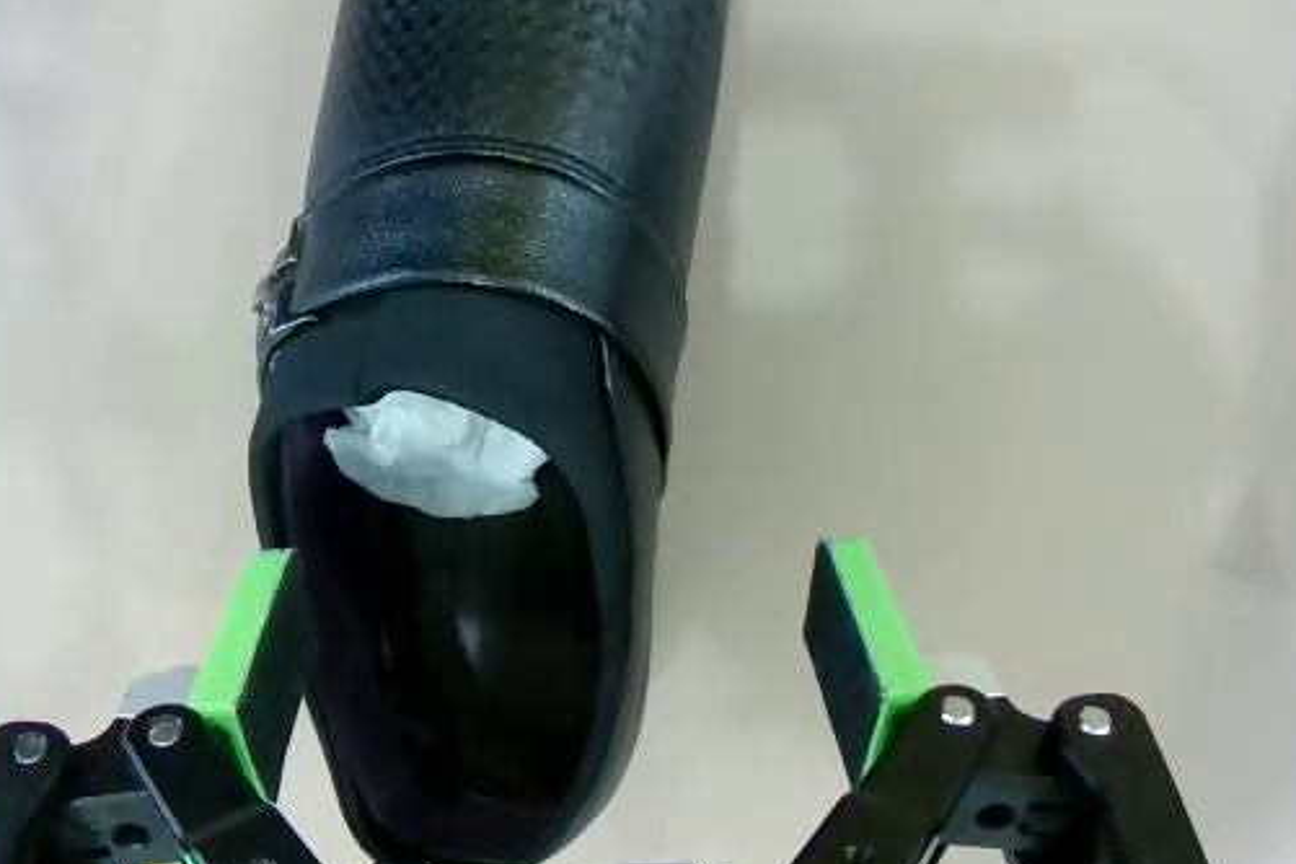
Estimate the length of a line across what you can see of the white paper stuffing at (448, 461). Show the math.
Real size ≈ 3.3 cm
Opposite edges: (344, 426), (538, 491)
Apparent size = √((538 − 344)² + (491 − 426)²) = 205 px
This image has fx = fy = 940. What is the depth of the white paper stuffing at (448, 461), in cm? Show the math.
Distance from the camera = focal length × real size / apparent size = 940 × 3.3 / 205 = 15.1 cm
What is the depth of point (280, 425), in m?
0.146
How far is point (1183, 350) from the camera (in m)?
0.189
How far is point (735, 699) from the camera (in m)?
0.230
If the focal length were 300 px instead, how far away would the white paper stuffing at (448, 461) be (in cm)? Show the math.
Distance from the camera = focal length × real size / apparent size = 300 × 3.3 / 205 = 4.8 cm
